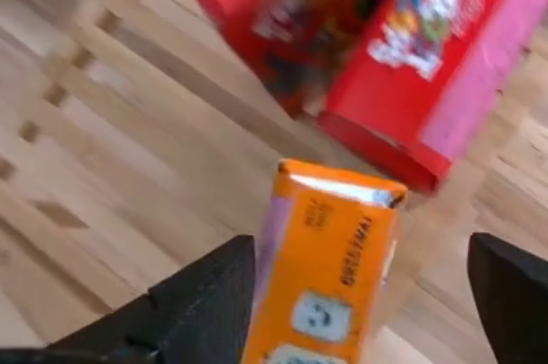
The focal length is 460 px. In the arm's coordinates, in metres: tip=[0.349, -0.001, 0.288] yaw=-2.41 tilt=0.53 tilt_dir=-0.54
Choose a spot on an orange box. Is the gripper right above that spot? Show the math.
Orange box: at (338, 195)
Spot straight below the gripper: (370, 251)
Error right in the image ≈ -0.007 m
Error up in the image ≈ 0.014 m
Image right, in the arm's axes = (cos(yaw), sin(yaw)) = (cos(-2.41), sin(-2.41)) = (-0.744, -0.668)
Image up, in the arm's axes = (-sin(yaw), cos(yaw)) = (0.668, -0.744)
Move = error right · image right + error up · image up = -0.007 · (-0.744, -0.668) + 0.014 · (0.668, -0.744) = (0.015, -0.006) m
New position = tip + move = (0.349, -0.001) + (0.015, -0.006) = (0.364, -0.007) m
Length of the move = √(0.015² + (-0.006)²) = 0.016 m
Lined up (within 0.02 m)? 0.016 < 0.02, so yes
